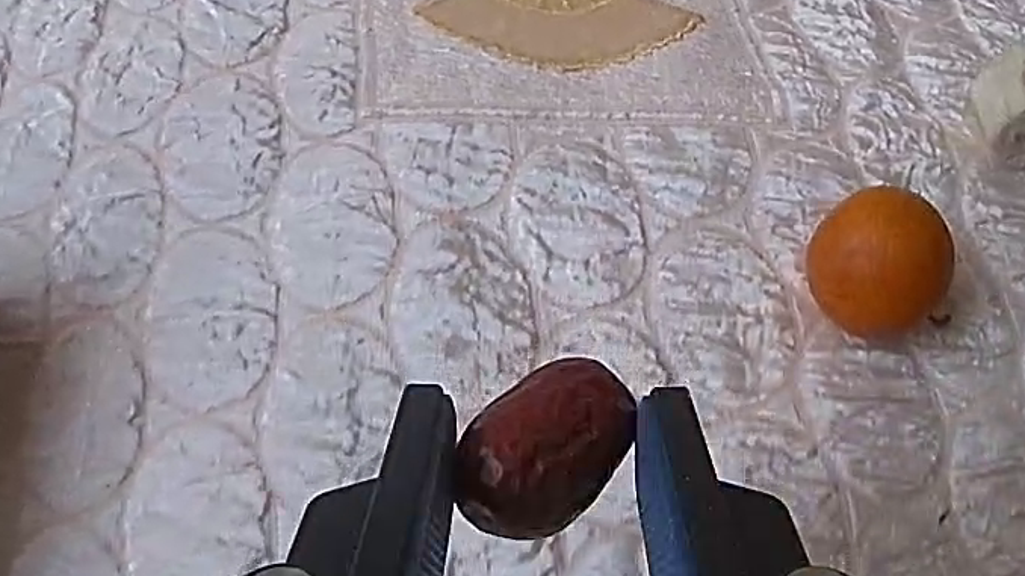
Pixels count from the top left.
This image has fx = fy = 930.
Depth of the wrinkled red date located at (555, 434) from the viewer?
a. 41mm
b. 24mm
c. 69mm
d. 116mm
d.
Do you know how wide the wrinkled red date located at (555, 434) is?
18mm
